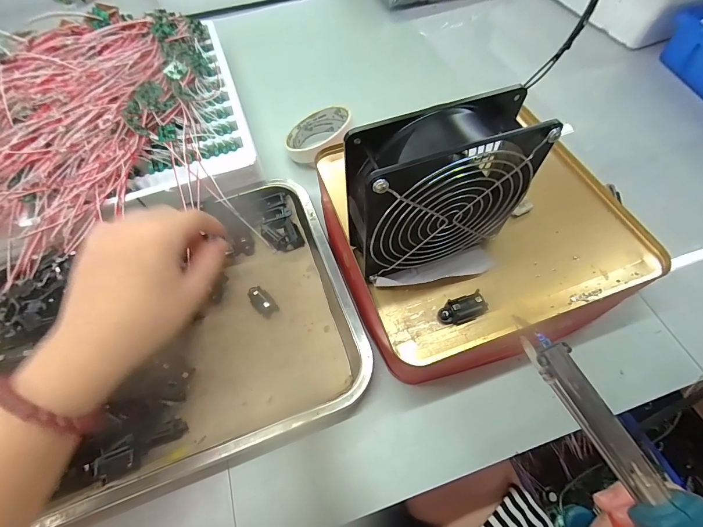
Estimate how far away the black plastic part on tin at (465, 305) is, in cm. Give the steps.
Endpoints: (437, 318), (485, 301)
True size ≈ 3.9 cm
Apparent size = sqrt((485 - 437)^2 + (318 - 301)^2) = 51 px
Focal length ≈ 340 px
Distance = focal length * true size / apparent size = 340 * 3.9 / 51 = 26.0 cm
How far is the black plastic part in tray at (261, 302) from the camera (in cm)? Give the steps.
Endpoints: (250, 288), (273, 314)
True size ≈ 3.4 cm
Apparent size = sqrt((273 - 250)^2 + (314 - 288)^2) = 35 px
Distance = focal length * true size / apparent size = 340 * 3.4 / 35 = 33.0 cm
